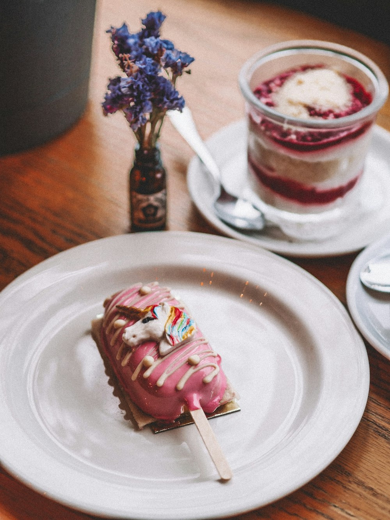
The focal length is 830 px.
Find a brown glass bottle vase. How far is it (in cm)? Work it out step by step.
Position in the image: (148, 190)
Edges: (148, 148), (148, 230)
Apparent span = 230 − 148 = 82 px
Actual span ≈ 5.7 cm
Distance = focal length × actual span ÷ apparent span = 830 × 5.7 ÷ 82 = 57.7 cm
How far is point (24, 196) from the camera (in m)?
0.64
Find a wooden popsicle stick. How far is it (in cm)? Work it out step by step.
Position in the image: (211, 443)
Edges: (195, 410), (229, 479)
Apparent span = √((229 − 195)² + (479 − 410)²) = 77 px
Actual span ≈ 4.3 cm
Distance = focal length × actual span ÷ apparent span = 830 × 4.3 ÷ 77 = 46.4 cm
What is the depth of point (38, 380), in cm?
50.9
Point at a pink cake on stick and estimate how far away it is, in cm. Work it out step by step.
Position in the image: (162, 362)
Edges: (115, 293), (231, 476)
Apparent span = √((231 − 115)² + (476 − 293)²) = 217 px
Actual span ≈ 12.6 cm
Distance = focal length × actual span ÷ apparent span = 830 × 12.6 ÷ 217 = 48.2 cm
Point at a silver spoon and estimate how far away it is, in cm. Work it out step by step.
Position in the image: (224, 199)
Edges: (174, 110), (251, 230)
Apparent span = √((251 − 174)² + (230 − 110)²) = 143 px
Actual span ≈ 10.6 cm
Distance = focal length × actual span ÷ apparent span = 830 × 10.6 ÷ 143 = 61.5 cm
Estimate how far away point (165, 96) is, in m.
0.52
